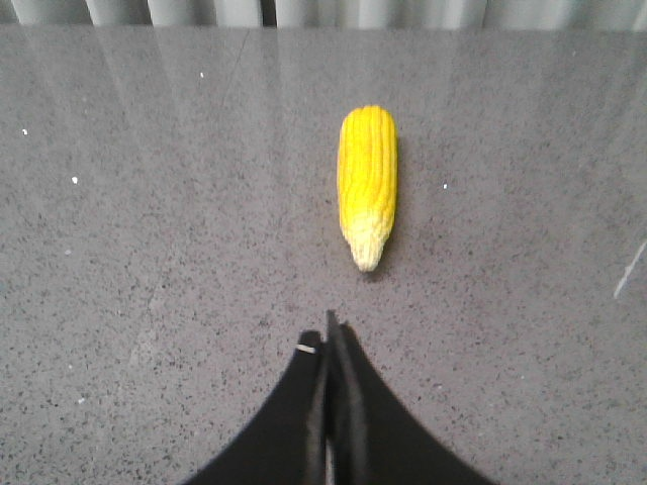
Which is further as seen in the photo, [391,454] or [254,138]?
[254,138]

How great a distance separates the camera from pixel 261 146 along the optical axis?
1.598ft

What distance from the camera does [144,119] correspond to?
1.702ft

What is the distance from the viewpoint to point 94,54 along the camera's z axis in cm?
61.9

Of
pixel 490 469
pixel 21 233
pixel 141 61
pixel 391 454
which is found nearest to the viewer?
pixel 391 454

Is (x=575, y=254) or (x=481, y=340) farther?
(x=575, y=254)

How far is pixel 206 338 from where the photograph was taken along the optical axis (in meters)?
0.336

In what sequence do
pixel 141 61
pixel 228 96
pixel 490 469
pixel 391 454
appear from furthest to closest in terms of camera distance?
pixel 141 61
pixel 228 96
pixel 490 469
pixel 391 454

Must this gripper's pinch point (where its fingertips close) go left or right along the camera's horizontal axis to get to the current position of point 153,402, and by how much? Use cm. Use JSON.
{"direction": "left", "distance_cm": 10.5}

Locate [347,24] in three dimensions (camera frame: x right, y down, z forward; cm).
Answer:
(3.7, -28.1, 68.3)

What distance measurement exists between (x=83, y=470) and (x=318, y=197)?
0.851 ft

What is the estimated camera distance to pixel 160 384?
0.314 metres

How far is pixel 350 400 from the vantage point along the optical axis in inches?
3.24

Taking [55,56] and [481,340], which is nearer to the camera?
[481,340]

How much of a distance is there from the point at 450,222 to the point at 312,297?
0.444ft

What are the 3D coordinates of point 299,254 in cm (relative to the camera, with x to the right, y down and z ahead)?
(-1.6, 1.8, 38.8)

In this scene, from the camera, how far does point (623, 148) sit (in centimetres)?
47.9

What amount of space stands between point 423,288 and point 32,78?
50.8 cm

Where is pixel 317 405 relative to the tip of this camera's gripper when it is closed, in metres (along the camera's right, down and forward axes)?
(-0.003, -0.003, -0.035)

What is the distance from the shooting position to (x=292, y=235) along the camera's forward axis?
402mm

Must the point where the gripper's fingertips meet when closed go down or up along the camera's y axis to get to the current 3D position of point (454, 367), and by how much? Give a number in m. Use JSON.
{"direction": "down", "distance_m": 0.056}

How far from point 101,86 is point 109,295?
309mm

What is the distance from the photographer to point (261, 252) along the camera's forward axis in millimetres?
390

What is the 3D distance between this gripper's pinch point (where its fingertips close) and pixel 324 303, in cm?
24.0

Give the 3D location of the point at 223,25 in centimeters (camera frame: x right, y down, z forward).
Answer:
(-13.1, -27.8, 68.0)

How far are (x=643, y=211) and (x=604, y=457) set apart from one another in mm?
226

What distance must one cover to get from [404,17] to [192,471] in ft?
1.970
